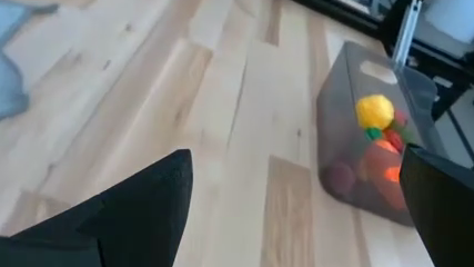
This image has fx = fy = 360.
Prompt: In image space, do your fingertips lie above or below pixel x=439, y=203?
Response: above

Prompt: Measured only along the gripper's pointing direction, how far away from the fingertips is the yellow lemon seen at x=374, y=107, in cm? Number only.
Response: 31.1

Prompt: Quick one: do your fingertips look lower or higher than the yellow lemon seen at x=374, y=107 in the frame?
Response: lower

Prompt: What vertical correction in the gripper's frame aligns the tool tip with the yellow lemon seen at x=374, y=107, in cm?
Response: down 10.2

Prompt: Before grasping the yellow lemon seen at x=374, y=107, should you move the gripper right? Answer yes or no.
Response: yes

